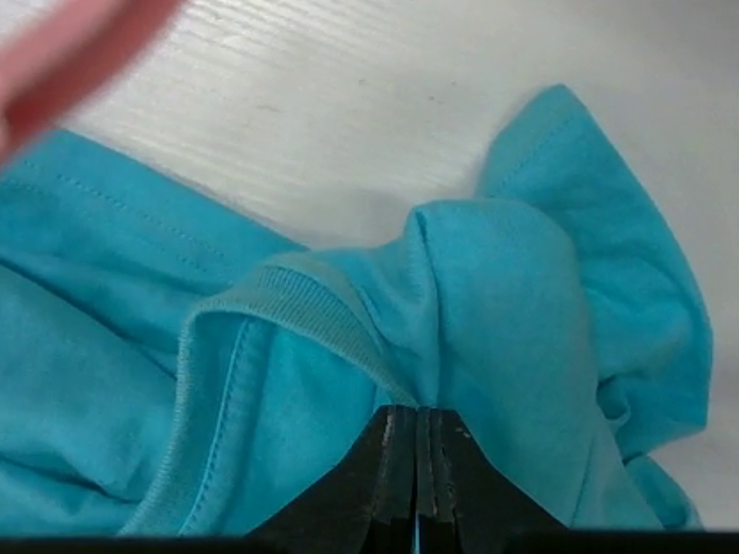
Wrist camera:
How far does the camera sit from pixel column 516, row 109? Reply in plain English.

About 19.5 cm from the camera.

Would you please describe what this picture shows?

A crumpled turquoise garment with a ribbed neckline lies on a pale surface, with dark gripper jaws at the bottom edge and a blurry pink object in the upper left corner.

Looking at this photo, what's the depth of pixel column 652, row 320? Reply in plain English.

19.0 cm.

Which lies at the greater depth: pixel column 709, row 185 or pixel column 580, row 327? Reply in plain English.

Pixel column 709, row 185 is further.

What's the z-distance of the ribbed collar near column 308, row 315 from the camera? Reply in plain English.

Around 15.0 cm.

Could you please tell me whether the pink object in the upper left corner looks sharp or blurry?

It looks blurry.

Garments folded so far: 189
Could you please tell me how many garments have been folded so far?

So far, 189 garments have been folded.

